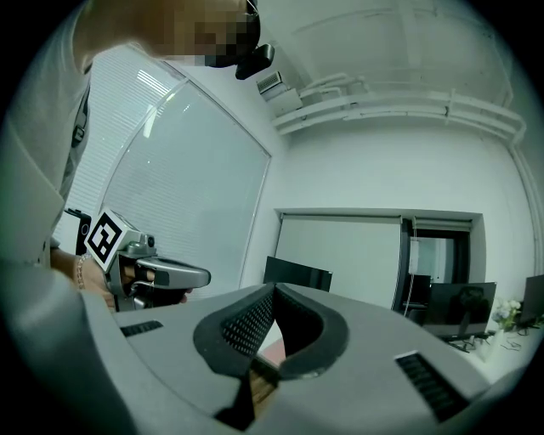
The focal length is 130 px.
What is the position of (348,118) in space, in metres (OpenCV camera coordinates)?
(0.879, -1.184, 1.164)

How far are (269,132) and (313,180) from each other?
0.881m

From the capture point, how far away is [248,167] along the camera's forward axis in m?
1.321

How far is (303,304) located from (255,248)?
139.1 cm

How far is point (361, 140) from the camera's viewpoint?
1.240m

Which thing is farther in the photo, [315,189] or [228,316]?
[315,189]

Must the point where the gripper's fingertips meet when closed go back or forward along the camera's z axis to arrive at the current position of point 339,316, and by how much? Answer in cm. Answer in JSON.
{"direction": "back", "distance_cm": 5.2}

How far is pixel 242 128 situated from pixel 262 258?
1.505 metres

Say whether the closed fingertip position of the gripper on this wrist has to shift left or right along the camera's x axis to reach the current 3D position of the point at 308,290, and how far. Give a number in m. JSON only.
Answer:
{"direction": "right", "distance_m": 0.035}

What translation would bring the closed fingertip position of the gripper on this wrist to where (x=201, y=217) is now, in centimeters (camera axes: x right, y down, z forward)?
(-58.1, -5.8, 85.3)

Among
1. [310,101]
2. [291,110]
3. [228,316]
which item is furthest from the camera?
[291,110]

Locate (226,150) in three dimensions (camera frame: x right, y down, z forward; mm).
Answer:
(-449, -648, 1103)

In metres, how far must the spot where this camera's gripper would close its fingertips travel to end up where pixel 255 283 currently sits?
1.501

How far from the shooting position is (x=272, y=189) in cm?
160.8

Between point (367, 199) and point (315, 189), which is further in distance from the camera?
point (315, 189)

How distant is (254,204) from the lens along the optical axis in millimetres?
1408

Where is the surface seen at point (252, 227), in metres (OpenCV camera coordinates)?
(-0.226, 0.096, 1.387)

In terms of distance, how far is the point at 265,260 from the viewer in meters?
1.537

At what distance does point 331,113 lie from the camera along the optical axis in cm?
120.9

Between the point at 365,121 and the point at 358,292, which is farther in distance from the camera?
the point at 365,121

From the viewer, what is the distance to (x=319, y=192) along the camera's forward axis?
1.357 meters

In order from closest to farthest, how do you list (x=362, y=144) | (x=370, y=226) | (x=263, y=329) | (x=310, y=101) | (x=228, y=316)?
(x=228, y=316)
(x=263, y=329)
(x=370, y=226)
(x=362, y=144)
(x=310, y=101)

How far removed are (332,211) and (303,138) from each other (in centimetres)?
128.8

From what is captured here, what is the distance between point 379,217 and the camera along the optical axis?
1.060 metres

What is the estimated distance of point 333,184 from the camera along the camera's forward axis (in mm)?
1290

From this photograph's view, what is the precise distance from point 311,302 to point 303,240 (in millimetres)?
1430

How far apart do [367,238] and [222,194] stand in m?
1.434
